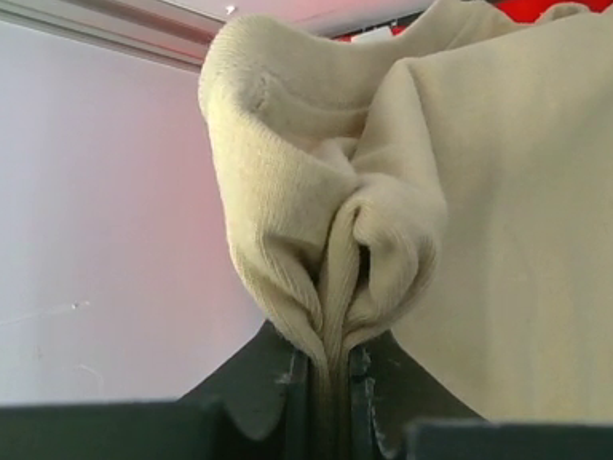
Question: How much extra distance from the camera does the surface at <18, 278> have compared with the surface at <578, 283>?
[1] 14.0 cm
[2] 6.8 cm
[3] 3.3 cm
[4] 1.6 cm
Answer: 1

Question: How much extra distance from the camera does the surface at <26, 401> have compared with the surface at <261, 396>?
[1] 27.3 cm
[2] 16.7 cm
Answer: 1

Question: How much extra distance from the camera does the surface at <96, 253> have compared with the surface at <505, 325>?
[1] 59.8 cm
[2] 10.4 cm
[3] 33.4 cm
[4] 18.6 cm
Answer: 4

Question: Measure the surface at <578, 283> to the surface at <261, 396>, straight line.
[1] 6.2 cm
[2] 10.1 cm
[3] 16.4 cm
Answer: 3

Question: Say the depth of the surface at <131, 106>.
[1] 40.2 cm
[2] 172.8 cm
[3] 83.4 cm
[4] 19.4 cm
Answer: 1

